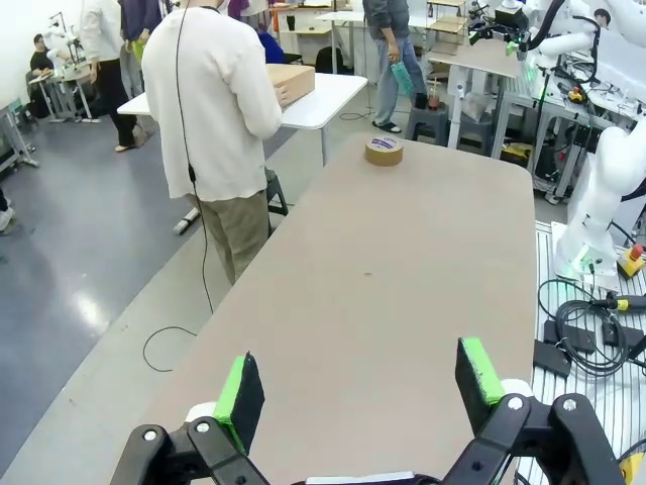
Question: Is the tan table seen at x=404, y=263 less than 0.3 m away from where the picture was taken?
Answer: no

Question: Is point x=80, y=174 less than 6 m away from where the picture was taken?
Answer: yes

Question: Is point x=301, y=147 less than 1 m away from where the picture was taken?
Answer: no

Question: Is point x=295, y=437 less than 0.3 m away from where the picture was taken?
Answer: no

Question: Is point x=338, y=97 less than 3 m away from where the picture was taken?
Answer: yes

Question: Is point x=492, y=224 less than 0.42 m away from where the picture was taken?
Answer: no

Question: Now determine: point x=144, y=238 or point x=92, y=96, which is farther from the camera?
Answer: point x=92, y=96

